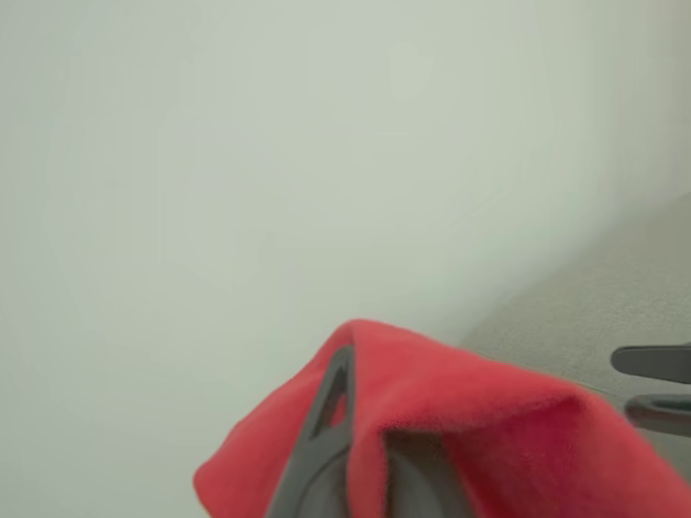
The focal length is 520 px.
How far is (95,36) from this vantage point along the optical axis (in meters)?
0.60

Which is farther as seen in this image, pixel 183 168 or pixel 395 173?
pixel 395 173

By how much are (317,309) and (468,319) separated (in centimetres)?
35.6

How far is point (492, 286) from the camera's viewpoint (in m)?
1.05

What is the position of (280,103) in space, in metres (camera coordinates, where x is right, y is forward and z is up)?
(-0.088, 0.730, 0.212)

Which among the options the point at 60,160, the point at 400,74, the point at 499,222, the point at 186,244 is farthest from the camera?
the point at 499,222

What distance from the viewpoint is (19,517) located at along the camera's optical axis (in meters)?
0.62

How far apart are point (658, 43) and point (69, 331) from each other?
4.645 feet

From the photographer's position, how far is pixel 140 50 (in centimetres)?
62.5

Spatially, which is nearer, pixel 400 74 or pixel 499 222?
pixel 400 74

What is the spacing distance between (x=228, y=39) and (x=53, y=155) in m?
0.25

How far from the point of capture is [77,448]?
65.1cm

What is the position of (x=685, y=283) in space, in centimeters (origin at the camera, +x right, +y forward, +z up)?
(43.3, 63.0, -3.1)

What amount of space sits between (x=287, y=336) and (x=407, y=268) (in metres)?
0.25

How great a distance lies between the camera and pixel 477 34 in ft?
2.99

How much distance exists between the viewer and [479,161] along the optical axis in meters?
0.96

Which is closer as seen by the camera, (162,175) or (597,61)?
(162,175)

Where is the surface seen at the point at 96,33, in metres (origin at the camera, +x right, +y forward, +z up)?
(-0.276, 0.598, 0.251)

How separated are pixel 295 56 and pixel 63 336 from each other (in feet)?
1.54

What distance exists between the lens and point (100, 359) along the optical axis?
65.3 cm

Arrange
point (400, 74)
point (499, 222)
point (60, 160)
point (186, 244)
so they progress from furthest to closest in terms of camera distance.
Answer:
point (499, 222), point (400, 74), point (186, 244), point (60, 160)

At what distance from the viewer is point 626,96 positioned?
120.9 cm

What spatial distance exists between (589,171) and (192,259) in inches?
36.30
